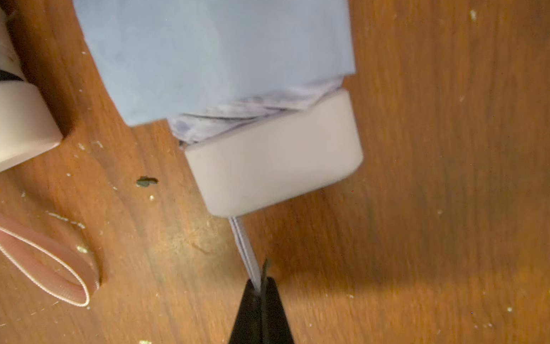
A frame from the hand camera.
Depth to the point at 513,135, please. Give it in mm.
91 millimeters
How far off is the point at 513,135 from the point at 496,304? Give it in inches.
2.6 inches
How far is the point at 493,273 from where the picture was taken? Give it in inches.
4.1 inches
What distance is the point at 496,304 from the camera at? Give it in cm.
10.9 centimeters
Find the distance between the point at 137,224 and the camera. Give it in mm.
107 millimeters
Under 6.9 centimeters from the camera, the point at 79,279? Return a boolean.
false
